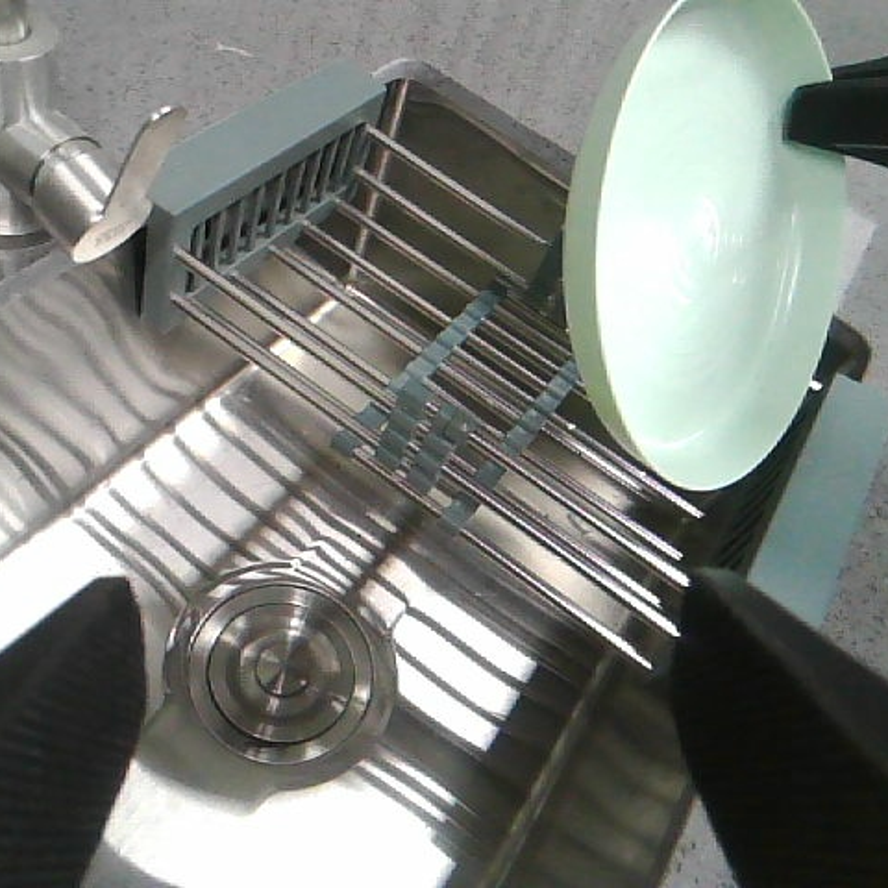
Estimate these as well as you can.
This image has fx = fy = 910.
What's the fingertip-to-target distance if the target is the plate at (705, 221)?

298mm

